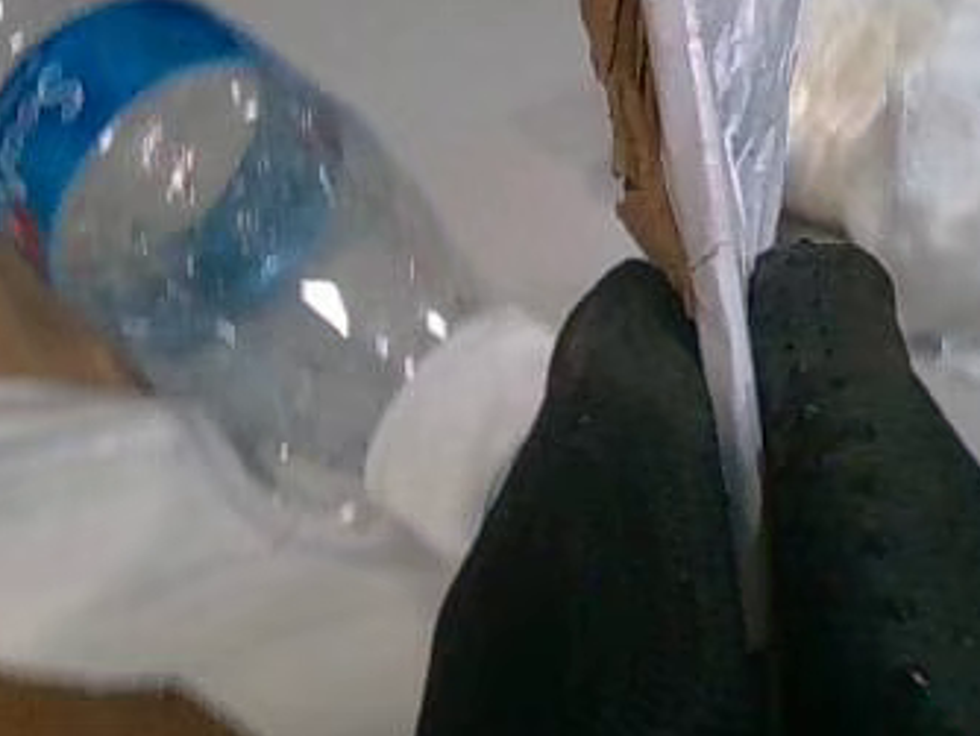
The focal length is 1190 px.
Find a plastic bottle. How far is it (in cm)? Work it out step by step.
Pixel: (200, 200)
Edge pixels: (48, 281), (257, 43)
Size in the image = √((257 − 48)² + (281 − 43)²) = 317 px
True size ≈ 4.6 cm
Distance = focal length × true size / size in the image = 1190 × 4.6 / 317 = 17.3 cm
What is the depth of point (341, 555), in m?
0.147
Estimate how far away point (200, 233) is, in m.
0.168
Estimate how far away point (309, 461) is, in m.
0.154
